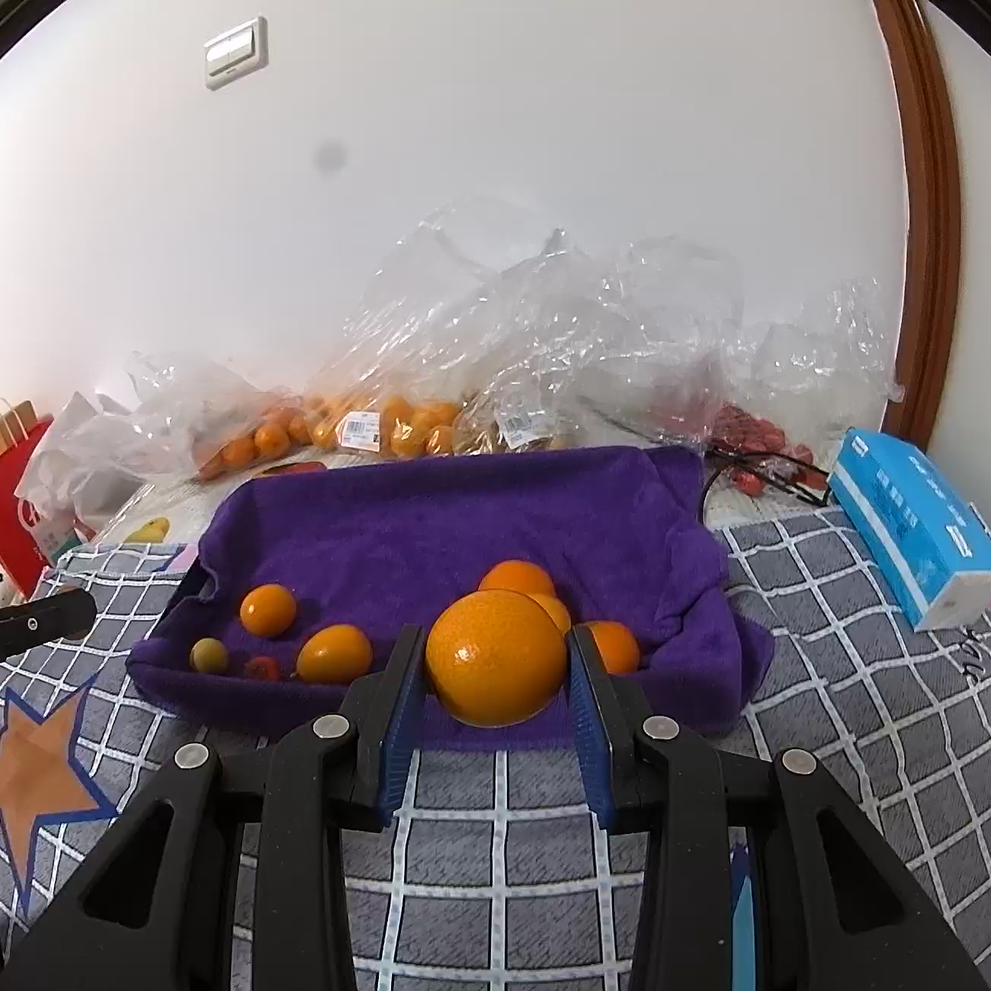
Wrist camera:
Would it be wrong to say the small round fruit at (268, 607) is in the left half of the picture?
no
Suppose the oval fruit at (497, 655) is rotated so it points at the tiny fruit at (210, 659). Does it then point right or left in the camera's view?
left
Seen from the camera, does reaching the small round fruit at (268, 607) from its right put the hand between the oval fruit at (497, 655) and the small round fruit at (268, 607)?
yes
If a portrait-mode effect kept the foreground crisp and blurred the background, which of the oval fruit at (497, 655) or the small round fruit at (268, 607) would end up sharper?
the oval fruit
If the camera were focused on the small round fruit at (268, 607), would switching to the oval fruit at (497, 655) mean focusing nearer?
yes
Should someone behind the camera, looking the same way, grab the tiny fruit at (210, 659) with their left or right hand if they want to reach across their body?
right
